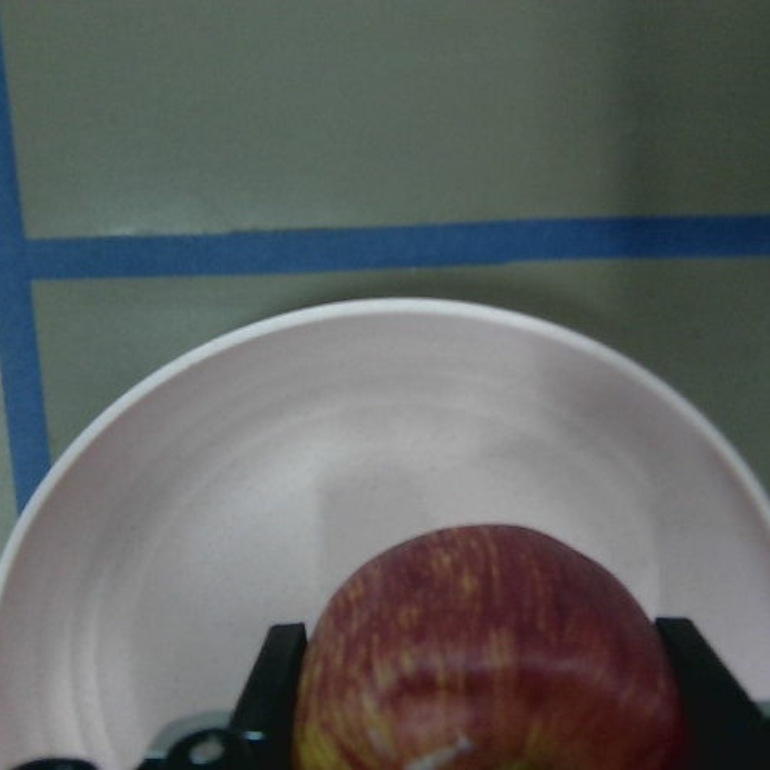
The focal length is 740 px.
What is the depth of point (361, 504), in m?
0.19
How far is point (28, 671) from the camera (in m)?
0.18
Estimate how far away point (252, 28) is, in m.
0.17
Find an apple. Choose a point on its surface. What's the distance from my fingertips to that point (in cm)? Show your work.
Where the fingertips would meet: pixel (475, 654), depth: about 16.0 cm
Apple: pixel (480, 648), depth: about 11.7 cm
Forward = object depth - fingertip depth = 11.7 - 16.0 = -4.3 cm
Right of the fingertips: about -0.2 cm
Down from the fingertips: about -1.7 cm
Total distance = sqrt(forward^2 + right^2 + down^2) = sqrt((-4.3)^2 + (-0.2)^2 + (-1.7)^2) = 4.6 cm
